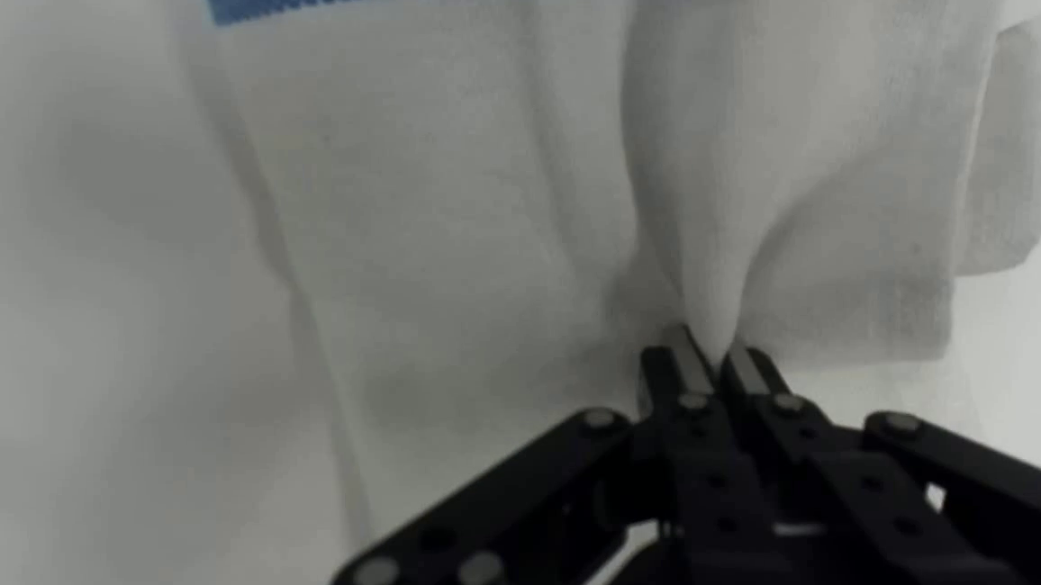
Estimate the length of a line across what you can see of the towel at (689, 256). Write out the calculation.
Physical size ~ 19.4 cm
Opposite edges: (285, 256), (1026, 256)
Size in pixels = 1026 - 285 = 741 px
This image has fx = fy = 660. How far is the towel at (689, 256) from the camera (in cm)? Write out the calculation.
Depth = focal length * physical size / size in pixels = 660 * 19.4 / 741 = 17.3 cm
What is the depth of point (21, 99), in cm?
13.5
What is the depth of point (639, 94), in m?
0.16
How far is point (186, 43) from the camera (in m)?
0.14
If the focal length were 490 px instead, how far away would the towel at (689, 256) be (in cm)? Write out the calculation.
Depth = focal length * physical size / size in pixels = 490 * 19.4 / 741 = 12.8 cm
